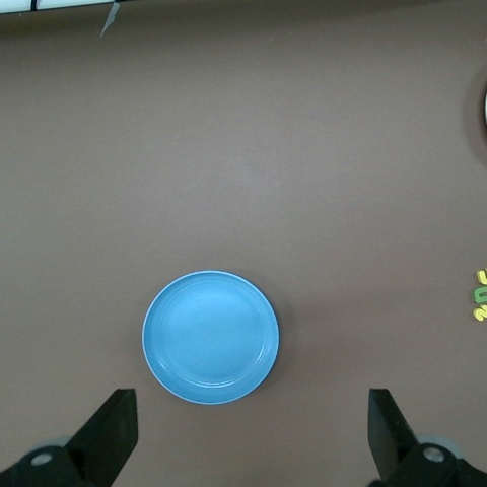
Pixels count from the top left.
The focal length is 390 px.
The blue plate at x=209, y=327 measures 198 mm across.
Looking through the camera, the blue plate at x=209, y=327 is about 590 mm away.
